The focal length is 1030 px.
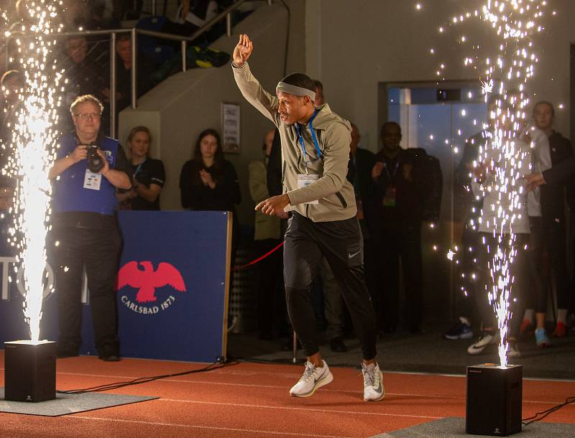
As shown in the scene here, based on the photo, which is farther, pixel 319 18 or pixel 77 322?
pixel 319 18

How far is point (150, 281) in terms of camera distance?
8.57m

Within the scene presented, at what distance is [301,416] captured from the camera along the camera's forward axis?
5840 millimetres

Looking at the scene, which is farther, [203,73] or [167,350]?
[203,73]

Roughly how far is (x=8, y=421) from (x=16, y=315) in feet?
12.1

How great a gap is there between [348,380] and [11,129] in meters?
3.72

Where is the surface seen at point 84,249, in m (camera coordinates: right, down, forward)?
(-1.68, 0.25, 8.48)

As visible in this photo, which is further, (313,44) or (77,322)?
(313,44)

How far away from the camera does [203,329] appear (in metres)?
8.41

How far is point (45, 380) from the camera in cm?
616

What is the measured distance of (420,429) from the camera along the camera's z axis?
17.7 ft

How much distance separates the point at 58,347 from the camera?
858cm

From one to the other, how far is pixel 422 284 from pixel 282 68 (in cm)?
302

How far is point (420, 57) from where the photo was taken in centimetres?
1133

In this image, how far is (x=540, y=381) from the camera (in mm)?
7371

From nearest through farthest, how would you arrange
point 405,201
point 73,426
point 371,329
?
point 73,426 → point 371,329 → point 405,201

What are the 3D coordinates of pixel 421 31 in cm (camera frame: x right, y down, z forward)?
(147, -206, 1130)

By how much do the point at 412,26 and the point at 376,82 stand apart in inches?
28.8

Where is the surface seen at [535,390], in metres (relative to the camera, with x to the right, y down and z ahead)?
(1.68, 1.16, 6.96)

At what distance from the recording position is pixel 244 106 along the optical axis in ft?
37.9

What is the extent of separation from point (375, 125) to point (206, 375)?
4.61 metres

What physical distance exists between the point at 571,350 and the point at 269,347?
264 centimetres

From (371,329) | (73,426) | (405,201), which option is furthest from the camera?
(405,201)
